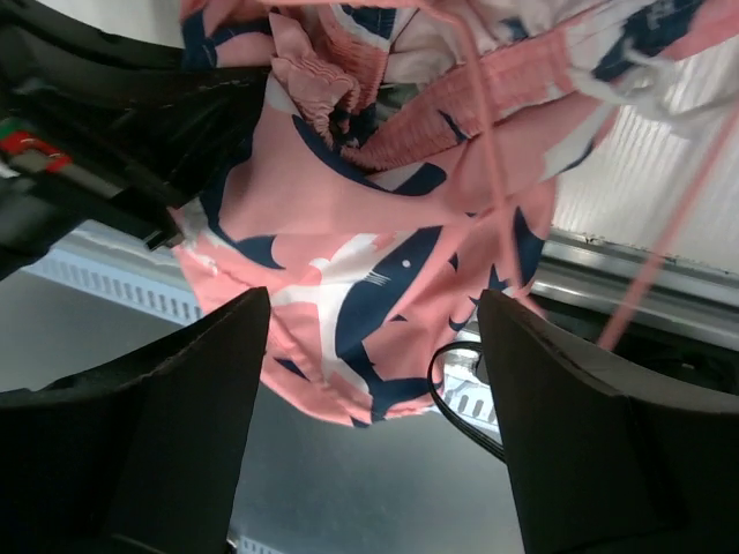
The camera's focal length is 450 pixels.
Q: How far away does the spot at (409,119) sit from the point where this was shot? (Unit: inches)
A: ~8.8 inches
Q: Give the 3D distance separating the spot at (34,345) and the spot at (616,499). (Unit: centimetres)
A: ~59.2 centimetres
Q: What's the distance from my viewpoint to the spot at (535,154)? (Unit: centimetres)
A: ~21.8 centimetres
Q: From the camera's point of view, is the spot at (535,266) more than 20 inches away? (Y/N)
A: N
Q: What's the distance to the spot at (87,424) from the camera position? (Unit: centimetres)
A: ~6.2 centimetres
